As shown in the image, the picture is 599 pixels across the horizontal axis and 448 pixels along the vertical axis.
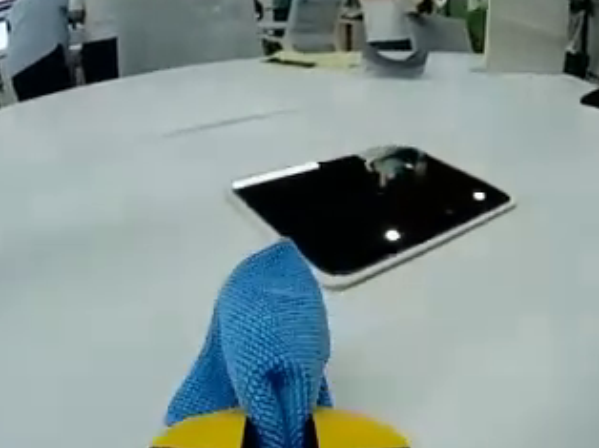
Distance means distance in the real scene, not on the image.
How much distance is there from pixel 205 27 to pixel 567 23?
152.8cm

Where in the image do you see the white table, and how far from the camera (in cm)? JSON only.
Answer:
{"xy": [14, 300], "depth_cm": 23.0}

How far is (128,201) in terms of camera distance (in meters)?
0.356

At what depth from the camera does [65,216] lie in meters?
0.331

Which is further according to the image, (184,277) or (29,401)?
(184,277)

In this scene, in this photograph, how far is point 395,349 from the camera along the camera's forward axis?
210 millimetres

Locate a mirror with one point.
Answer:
(369, 210)

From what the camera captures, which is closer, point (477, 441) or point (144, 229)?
point (477, 441)

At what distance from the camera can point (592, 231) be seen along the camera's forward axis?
1.041ft

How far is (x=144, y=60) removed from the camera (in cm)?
107.3

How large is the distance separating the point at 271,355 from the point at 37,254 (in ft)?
0.869

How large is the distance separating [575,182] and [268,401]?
0.484 metres

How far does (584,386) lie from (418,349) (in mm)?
108

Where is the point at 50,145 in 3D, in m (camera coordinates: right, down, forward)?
(-0.370, -0.120, 0.512)

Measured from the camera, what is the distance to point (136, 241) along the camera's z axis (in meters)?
0.297

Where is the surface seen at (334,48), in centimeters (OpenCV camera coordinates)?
(29.0, -135.5, 290.7)

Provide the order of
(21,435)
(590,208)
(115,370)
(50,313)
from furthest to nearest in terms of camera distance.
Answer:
(590,208) > (50,313) > (115,370) > (21,435)

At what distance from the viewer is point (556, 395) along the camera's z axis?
17.4 cm

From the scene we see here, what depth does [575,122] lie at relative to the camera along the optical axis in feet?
2.242
